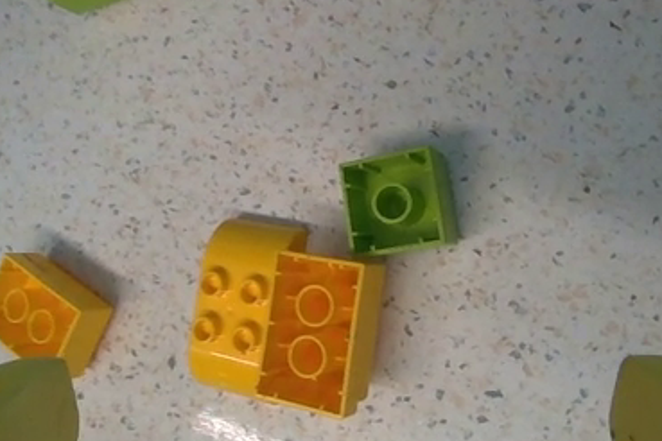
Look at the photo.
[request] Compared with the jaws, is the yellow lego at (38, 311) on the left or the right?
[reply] left
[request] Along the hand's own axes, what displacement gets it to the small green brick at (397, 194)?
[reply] right by 0.020 meters, down by 0.050 meters, forward by 0.132 meters
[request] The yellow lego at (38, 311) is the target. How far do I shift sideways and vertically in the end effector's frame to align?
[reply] left by 0.118 meters, down by 0.114 meters
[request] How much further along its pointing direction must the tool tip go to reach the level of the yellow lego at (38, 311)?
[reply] 0.148 meters
